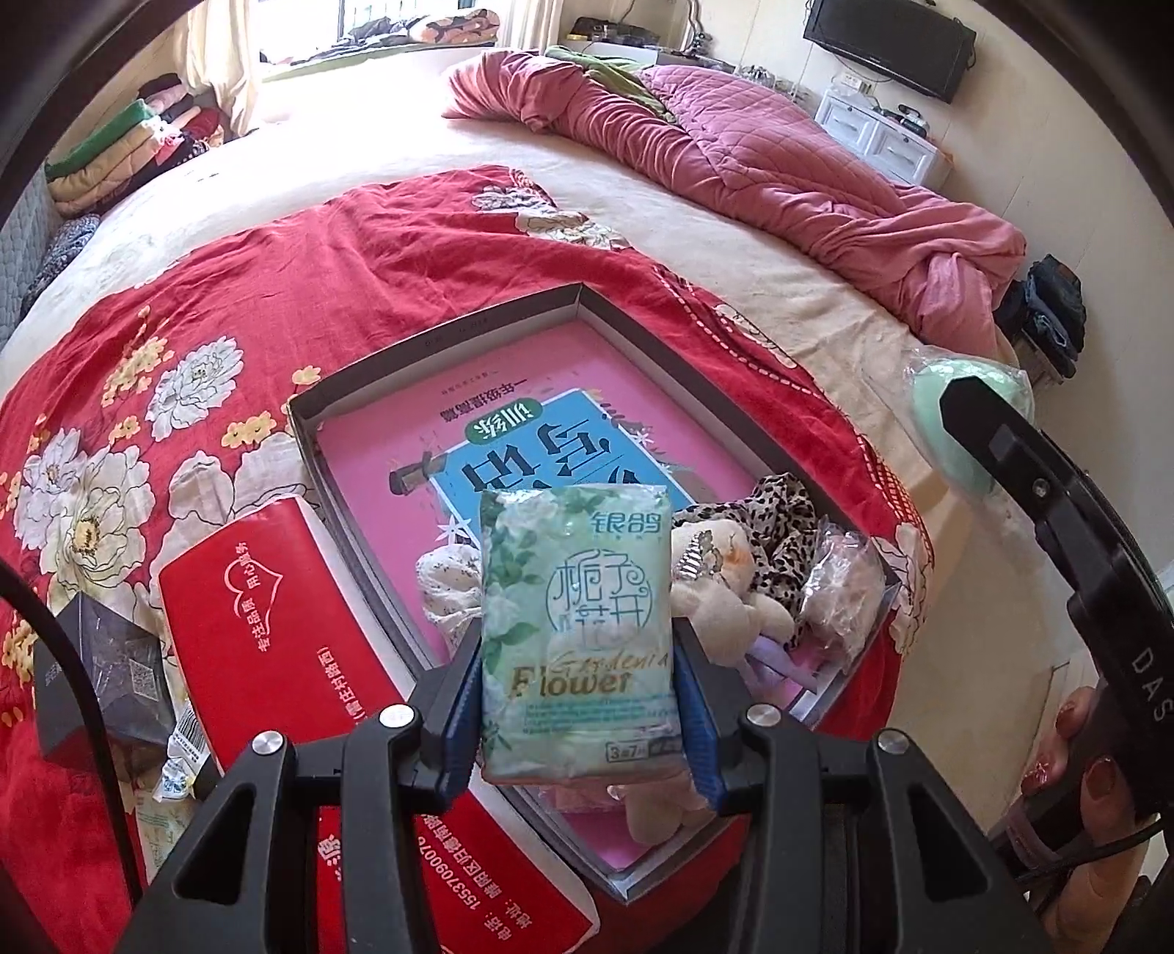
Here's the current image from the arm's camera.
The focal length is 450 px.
depth reading for the green tissue pack = 10 cm
object width the green tissue pack = 4 cm
more distant of the pink quilt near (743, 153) / the red floral blanket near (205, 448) = the pink quilt
